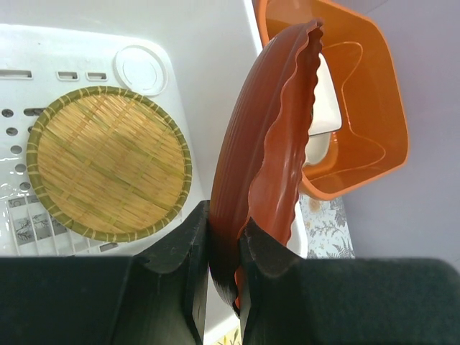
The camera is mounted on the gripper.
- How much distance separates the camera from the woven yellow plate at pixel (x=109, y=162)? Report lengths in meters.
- approximately 0.316 m
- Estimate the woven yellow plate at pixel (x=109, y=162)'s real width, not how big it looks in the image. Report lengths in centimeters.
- approximately 17.6 cm
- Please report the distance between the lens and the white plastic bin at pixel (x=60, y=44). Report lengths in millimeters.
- approximately 311 mm
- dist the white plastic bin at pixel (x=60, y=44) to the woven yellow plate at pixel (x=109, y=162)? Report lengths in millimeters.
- approximately 142 mm
